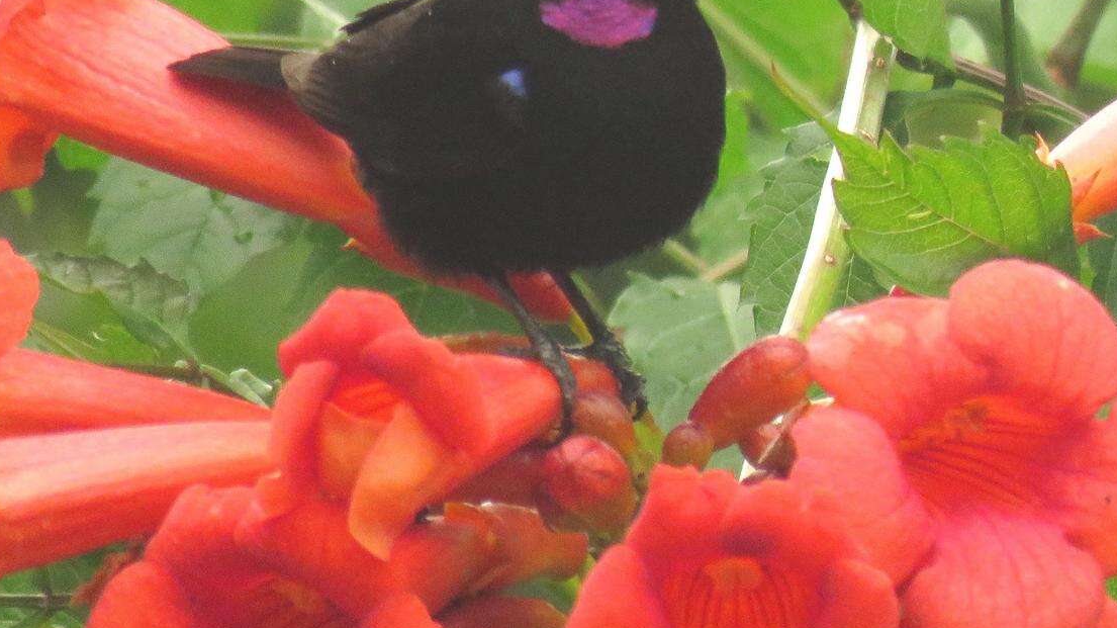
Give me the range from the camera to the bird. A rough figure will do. 427 millimetres.
